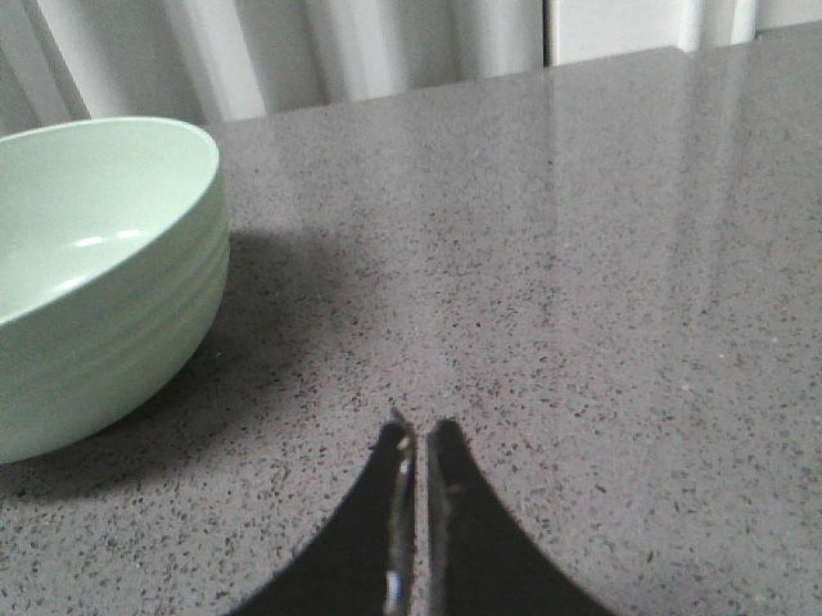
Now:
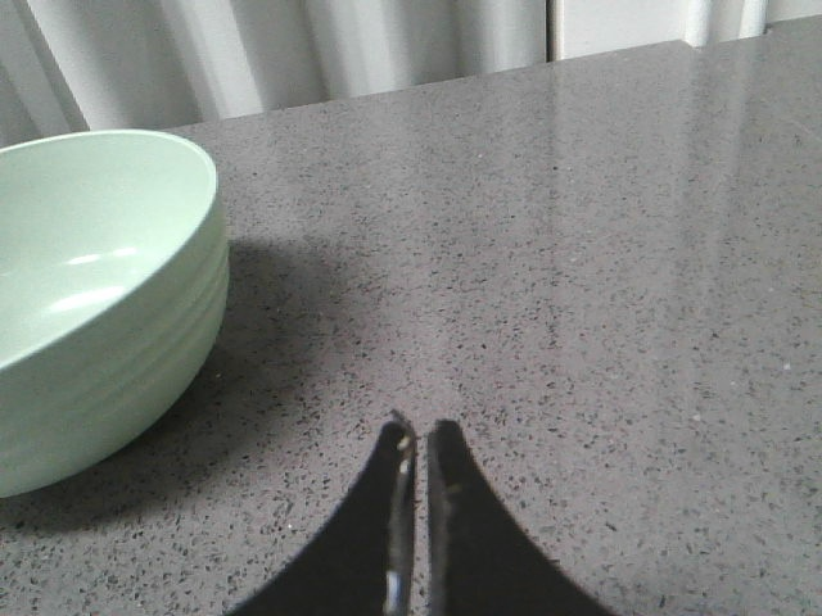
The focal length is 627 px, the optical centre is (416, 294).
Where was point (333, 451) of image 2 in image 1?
[329, 422]
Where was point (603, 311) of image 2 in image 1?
[595, 291]
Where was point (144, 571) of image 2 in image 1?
[143, 535]
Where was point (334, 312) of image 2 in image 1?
[332, 295]
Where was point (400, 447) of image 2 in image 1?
on the gripper
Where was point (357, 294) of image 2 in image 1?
[355, 279]
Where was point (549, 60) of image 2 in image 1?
[545, 66]
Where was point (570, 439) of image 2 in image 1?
[561, 408]
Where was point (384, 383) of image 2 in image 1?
[380, 359]
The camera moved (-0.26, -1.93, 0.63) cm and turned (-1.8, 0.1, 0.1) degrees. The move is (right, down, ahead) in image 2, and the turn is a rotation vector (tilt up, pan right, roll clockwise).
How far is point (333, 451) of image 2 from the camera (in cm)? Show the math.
Match in image 1: (329, 422)
Lens distortion: small
Without the rotation = (329, 422) rotated by (1.8, -0.1, -0.1) degrees = (329, 402)
Disparity in y = 402 − 451 = -49 px
Pixels from centre = 402 − 294 = 108 px
Depth = (focal length × move down − pixels from centre × move ahead) ÷ disparity = (627 × (-1.93) − 108 × 0.63) ÷ (-49) = (-1210.11 − 68.04) ÷ (-49) = -1278.15 ÷ (-49) = 26.1 cm
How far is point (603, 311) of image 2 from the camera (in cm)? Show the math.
Match in image 1: (595, 291)
Lens distortion: small
Without the rotation = (595, 291) rotated by (1.8, -0.1, -0.1) degrees = (594, 271)
Disparity in y = 271 − 311 = -40 px
Pixels from centre = 271 − 294 = -23 px
Depth = (focal length × move down − pixels from centre × move ahead) ÷ disparity = (627 × (-1.93) − (-23) × 0.63) ÷ (-40) = (-1210.11 − (-14.49)) ÷ (-40) = -1195.62 ÷ (-40) = 29.9 cm
